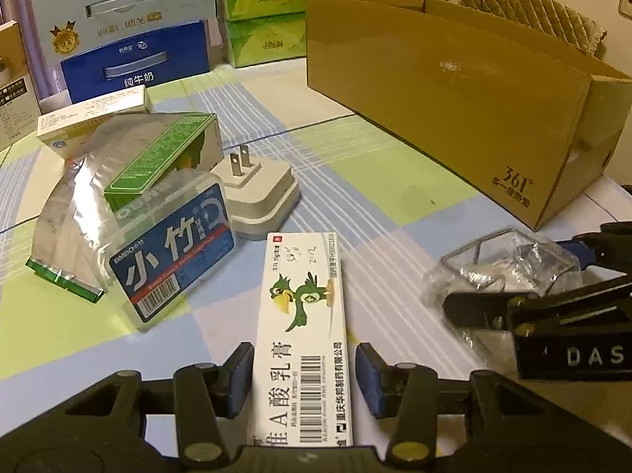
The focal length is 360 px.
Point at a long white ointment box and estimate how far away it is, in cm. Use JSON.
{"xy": [306, 308], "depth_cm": 15.6}
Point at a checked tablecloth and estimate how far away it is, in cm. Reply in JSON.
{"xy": [73, 332], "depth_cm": 17.8}
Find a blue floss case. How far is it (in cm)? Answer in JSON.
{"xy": [173, 261], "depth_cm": 17.7}
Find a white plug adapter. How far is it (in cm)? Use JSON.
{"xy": [258, 199], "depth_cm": 21.6}
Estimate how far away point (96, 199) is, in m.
0.206
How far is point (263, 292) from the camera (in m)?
0.162
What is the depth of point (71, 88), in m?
0.395
